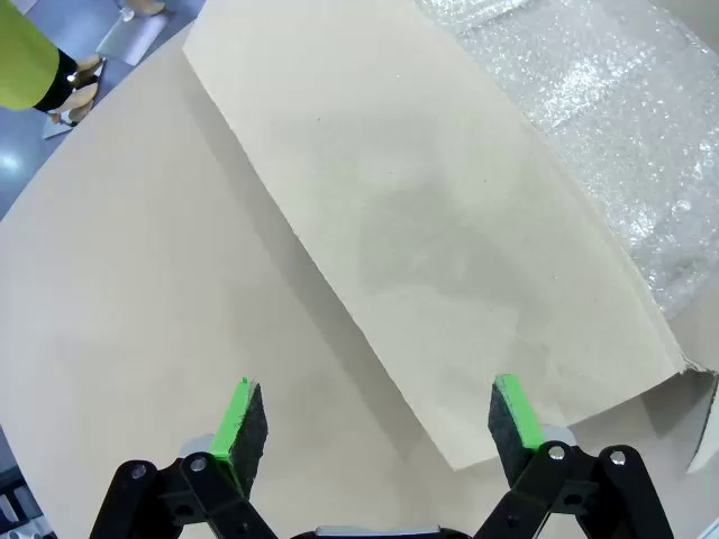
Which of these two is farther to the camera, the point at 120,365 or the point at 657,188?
the point at 120,365

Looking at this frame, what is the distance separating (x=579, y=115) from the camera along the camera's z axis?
0.223 metres

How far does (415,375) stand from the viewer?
0.199 meters

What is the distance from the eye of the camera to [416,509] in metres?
0.225

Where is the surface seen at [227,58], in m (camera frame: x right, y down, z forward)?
(-0.083, -0.137, 0.223)

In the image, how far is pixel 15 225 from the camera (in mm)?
296

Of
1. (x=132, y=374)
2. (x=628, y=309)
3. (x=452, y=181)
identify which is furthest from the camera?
(x=132, y=374)

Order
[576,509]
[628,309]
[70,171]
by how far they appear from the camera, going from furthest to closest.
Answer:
[70,171] > [628,309] > [576,509]

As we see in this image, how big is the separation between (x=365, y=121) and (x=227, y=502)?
162 mm

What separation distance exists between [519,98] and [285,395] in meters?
0.239

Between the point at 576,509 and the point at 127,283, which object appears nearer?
the point at 576,509

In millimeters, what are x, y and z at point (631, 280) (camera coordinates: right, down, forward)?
(101, 2, 128)

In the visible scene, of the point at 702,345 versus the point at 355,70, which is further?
the point at 702,345

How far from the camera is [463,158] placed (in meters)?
0.156

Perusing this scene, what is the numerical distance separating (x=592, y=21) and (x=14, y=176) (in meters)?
1.909

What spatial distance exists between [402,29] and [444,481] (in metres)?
0.246

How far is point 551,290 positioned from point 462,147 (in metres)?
0.067

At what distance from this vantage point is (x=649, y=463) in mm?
203

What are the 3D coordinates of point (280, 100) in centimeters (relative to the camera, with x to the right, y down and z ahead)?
(-4.3, -9.6, 20.7)

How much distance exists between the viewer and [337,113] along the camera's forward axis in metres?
0.187

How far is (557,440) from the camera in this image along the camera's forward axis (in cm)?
9.6

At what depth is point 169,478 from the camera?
0.294ft

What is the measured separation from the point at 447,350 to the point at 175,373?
0.184 meters
